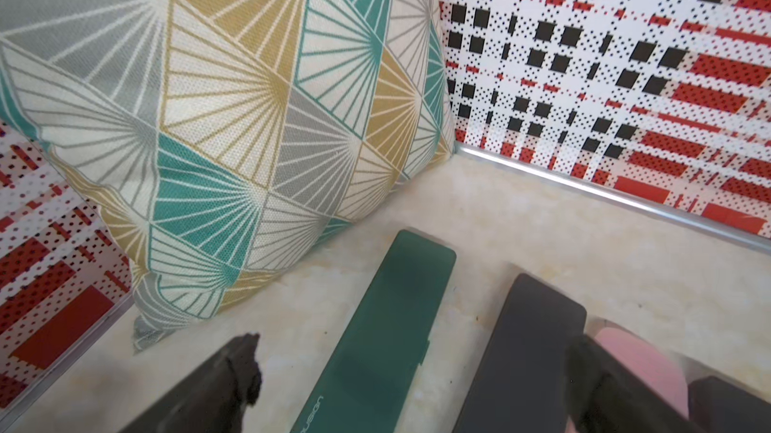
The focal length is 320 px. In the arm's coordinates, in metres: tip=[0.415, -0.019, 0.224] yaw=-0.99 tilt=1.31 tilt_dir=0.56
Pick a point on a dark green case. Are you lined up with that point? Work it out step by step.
Dark green case: pixel (350, 413)
Spot straight below the gripper: below the image
Offset right in the image ≈ -0.028 m
Offset up in the image ≈ 0.028 m
Image right, in the arm's axes = (cos(yaw), sin(yaw)) = (cos(-0.99), sin(-0.99)) = (0.549, -0.836)
Image up, in the arm's axes = (-sin(yaw), cos(yaw)) = (0.836, 0.549)
Move = offset right × image right + offset up × image up = -0.028 × (0.549, -0.836) + 0.028 × (0.836, 0.549) = (0.008, 0.039) m
Target = tip + move = (0.415, -0.019) + (0.008, 0.039) = (0.423, 0.020) m
Distance to move = √(0.008² + 0.039²) = 0.040 m
Lined up (within 0.02 m)? 0.040 ≥ 0.02, so no
